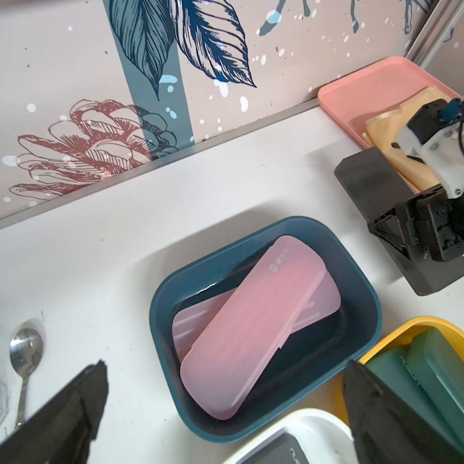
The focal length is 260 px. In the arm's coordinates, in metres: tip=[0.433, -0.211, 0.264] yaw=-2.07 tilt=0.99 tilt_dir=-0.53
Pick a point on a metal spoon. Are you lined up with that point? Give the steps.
Metal spoon: at (25, 353)
Spot straight below the gripper: (217, 381)
Error right in the picture ≈ -0.223 m
Error up in the picture ≈ 0.029 m
Picture right, in the arm's axes = (cos(yaw), sin(yaw)) = (cos(-2.07), sin(-2.07)) = (-0.479, -0.878)
Picture up, in the arm's axes = (-sin(yaw), cos(yaw)) = (0.878, -0.479)
Move = error right × picture right + error up × picture up = -0.223 × (-0.479, -0.878) + 0.029 × (0.878, -0.479) = (0.132, 0.182) m
Goal = tip + move = (0.433, -0.211) + (0.132, 0.182) = (0.565, -0.029) m
Distance to move = √(0.132² + 0.182²) = 0.225 m
Lined up (within 0.02 m)? 0.225 ≥ 0.02, so no
